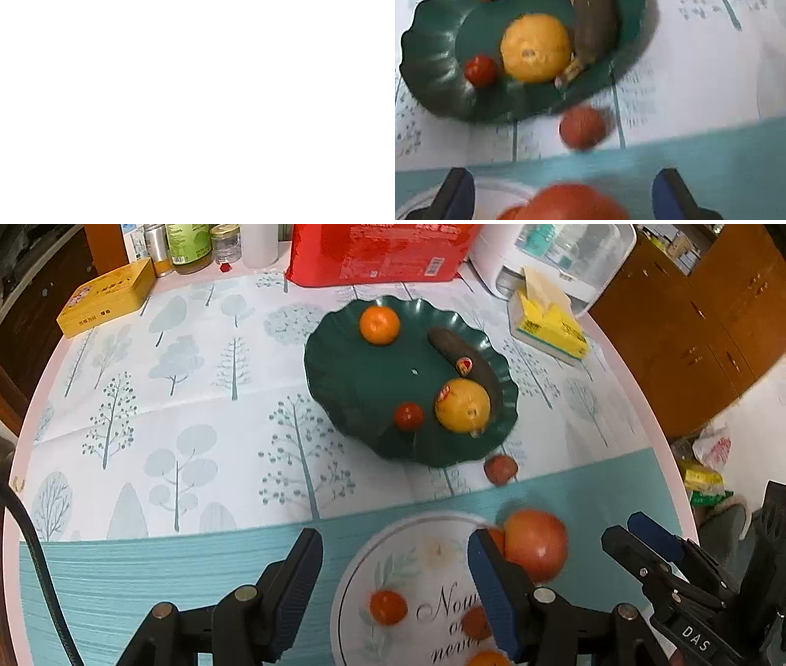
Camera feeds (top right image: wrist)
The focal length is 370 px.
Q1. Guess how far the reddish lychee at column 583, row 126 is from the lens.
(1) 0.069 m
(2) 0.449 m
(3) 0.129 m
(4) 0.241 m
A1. (4) 0.241 m

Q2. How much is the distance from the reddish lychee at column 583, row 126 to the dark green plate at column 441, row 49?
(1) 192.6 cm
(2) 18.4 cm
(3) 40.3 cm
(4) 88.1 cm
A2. (2) 18.4 cm

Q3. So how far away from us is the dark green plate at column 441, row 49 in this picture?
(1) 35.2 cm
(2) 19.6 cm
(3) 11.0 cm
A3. (1) 35.2 cm

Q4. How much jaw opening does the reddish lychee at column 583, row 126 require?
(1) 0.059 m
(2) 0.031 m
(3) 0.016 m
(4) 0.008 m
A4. (2) 0.031 m

